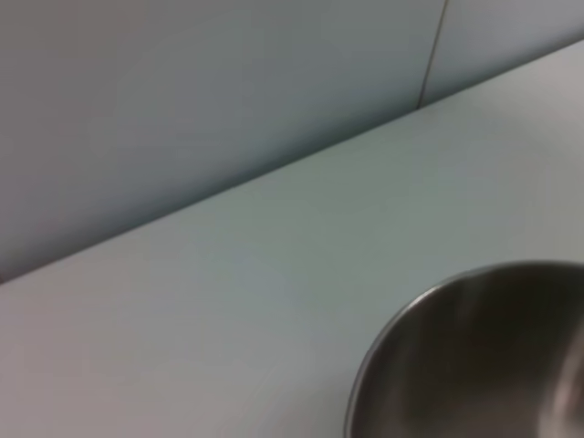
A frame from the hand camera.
I'm checking: the spot at pixel x=326, y=336 further than 850mm from the camera? True or false?
=> False
distance the spot at pixel x=84, y=71 and the spot at pixel x=81, y=94
=> 15mm
Under 600mm from the camera, the spot at pixel x=84, y=71? True or false?
=> True
Does the spot at pixel x=471, y=394 or the spot at pixel x=25, y=304 sit farther from the camera?
=> The spot at pixel x=25, y=304
From where this photo was taken, how far away is the spot at pixel x=362, y=269?
=> 399mm
From the camera, how far is the spot at pixel x=81, y=94?
=> 333mm
How far from the spot at pixel x=471, y=394 is the spot at pixel x=326, y=336?
=> 94mm
Tell me how far into the scene the spot at pixel x=18, y=236 sits, measured from the camera.
=> 377mm
